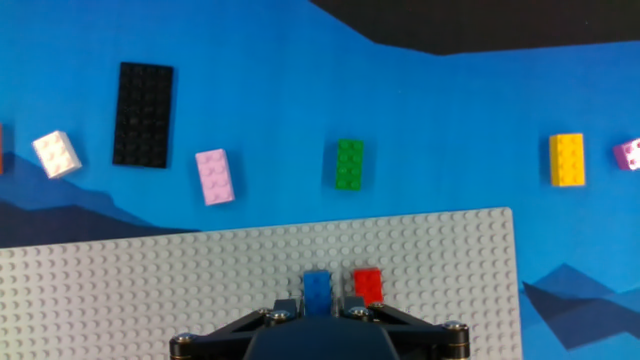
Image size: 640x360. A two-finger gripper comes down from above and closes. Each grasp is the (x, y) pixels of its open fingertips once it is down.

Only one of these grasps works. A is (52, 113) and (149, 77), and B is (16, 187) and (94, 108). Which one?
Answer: B

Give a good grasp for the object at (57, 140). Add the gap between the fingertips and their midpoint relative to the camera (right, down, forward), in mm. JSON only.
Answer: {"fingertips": [[30, 169], [90, 142]], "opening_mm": 40, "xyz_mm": [-161, -19, 277]}

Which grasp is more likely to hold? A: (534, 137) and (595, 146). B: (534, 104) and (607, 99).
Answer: A

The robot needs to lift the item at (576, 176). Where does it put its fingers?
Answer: [[535, 162], [595, 158]]

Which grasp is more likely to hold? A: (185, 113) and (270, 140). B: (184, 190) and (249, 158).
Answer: B

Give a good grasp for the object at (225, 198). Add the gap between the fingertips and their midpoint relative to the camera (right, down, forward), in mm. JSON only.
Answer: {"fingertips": [[185, 183], [248, 170]], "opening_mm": 40, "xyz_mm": [-66, -6, 280]}

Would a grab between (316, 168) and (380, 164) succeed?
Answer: Yes

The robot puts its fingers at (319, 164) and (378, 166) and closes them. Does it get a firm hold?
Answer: Yes

